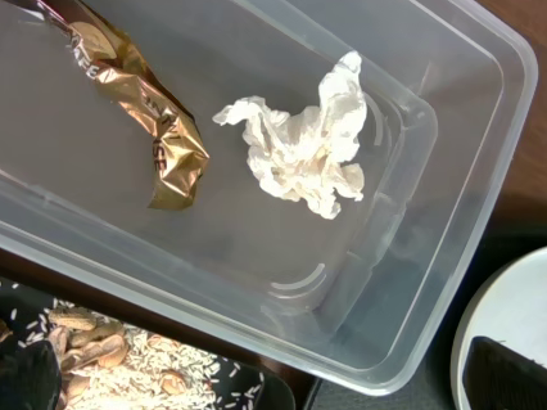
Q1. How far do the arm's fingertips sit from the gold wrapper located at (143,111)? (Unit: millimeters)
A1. 184 millimeters

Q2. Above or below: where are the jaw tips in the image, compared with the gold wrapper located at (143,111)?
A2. below

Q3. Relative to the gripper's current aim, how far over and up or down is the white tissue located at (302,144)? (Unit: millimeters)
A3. right: 22 millimeters, then up: 2 millimeters

